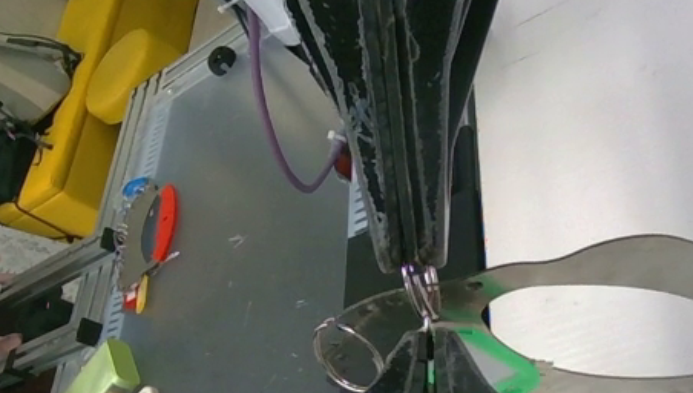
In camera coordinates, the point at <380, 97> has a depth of 12.5 centimetres.
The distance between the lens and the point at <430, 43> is 12.2 centimetres.
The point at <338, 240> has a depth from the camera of 59.7 centimetres.
